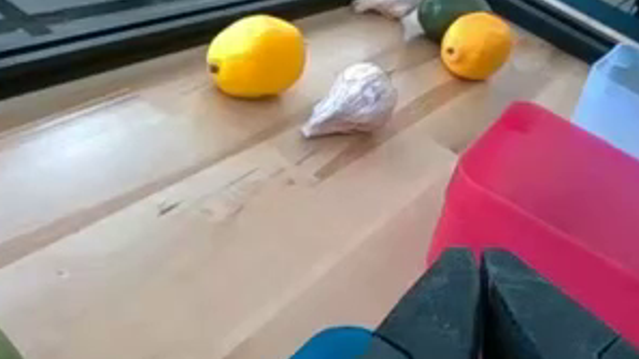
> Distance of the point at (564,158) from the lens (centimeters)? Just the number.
41.0
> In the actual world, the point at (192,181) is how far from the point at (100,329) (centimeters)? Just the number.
10.5
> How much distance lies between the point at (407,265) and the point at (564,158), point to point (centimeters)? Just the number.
12.8
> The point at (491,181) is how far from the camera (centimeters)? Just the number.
42.3
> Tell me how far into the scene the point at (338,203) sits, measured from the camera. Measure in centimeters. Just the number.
38.7
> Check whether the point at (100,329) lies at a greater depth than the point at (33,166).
No
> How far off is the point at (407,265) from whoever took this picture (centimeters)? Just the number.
36.0
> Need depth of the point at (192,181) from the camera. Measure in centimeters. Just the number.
36.6
